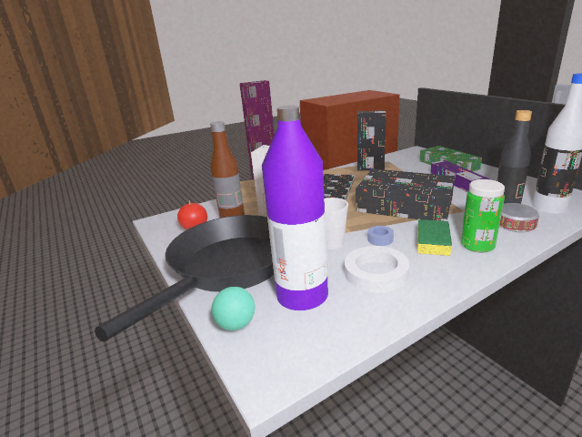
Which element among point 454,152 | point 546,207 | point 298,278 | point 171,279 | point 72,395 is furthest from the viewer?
point 72,395

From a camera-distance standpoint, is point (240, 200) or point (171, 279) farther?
point (240, 200)

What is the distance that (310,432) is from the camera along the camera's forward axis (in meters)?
1.198

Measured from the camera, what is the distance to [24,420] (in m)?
1.363

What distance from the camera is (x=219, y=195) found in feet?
2.939

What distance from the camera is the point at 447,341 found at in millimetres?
1470

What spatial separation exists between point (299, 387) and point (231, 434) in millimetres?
894

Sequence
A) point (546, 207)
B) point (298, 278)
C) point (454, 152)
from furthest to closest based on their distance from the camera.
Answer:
point (454, 152)
point (546, 207)
point (298, 278)

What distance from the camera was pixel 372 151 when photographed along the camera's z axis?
1.162 metres

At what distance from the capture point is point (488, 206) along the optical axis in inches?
26.43

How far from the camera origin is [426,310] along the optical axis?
58.8cm

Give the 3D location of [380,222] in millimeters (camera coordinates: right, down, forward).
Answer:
(206, 9, 869)

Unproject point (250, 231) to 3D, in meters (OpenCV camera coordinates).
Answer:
(-0.087, 0.029, 0.848)

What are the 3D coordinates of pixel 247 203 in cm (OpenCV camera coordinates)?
(-11.3, -4.0, 102.7)

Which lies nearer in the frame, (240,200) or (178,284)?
(178,284)

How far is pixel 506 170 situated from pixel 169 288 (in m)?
0.731

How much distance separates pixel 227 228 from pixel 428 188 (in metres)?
0.465

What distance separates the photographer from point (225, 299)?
0.564 metres

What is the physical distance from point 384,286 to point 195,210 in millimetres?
460

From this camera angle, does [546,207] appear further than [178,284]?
Yes

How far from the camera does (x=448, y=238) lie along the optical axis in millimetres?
727

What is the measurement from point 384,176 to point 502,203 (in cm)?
33.4

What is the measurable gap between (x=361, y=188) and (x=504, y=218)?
12.60 inches
